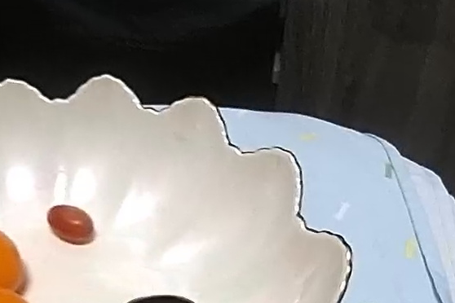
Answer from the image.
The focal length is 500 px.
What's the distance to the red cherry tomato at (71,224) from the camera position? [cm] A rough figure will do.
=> 28
